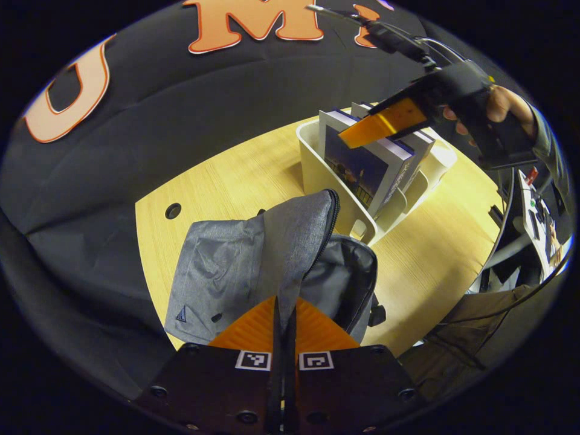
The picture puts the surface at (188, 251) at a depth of 37.6 centimeters.
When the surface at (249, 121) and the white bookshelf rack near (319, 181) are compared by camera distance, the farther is the surface at (249, 121).
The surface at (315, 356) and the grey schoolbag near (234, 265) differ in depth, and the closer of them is the surface at (315, 356).
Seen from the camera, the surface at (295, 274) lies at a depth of 12.6 centimeters.
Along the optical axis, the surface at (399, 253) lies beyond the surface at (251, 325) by 28.5 centimeters.
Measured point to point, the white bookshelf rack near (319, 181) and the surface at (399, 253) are 25.4 centimeters apart.
